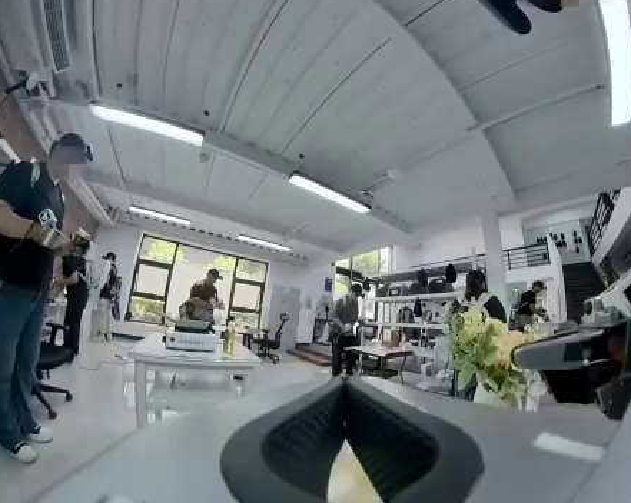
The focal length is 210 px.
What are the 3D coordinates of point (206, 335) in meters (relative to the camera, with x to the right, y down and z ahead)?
(-0.627, 0.460, 1.123)

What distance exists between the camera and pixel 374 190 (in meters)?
3.259

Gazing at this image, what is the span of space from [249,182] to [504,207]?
4002mm

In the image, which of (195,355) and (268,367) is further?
(268,367)

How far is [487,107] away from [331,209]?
287.5 cm

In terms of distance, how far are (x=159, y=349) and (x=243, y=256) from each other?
469.8cm

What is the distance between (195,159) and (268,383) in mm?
3551

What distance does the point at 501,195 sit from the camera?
8.286ft

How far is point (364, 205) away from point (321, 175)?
755mm

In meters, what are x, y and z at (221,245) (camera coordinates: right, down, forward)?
(-2.364, -0.183, 5.299)

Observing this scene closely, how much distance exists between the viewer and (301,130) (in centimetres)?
232.7

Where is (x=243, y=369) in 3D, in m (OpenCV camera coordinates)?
(-0.382, 0.597, 1.002)

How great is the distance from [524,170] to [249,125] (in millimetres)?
3520

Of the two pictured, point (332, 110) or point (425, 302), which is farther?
point (425, 302)

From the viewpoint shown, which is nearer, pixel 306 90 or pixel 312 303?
pixel 306 90

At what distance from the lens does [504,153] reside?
1.931 m

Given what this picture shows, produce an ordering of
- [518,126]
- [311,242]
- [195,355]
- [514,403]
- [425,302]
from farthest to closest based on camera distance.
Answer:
1. [311,242]
2. [425,302]
3. [518,126]
4. [195,355]
5. [514,403]

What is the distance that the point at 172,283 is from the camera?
15.811ft

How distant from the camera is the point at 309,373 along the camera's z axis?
3.766 meters

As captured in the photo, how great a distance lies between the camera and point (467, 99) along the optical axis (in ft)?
4.950

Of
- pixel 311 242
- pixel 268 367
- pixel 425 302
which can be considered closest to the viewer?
pixel 425 302

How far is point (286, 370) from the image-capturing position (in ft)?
12.770

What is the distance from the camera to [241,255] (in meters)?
5.432
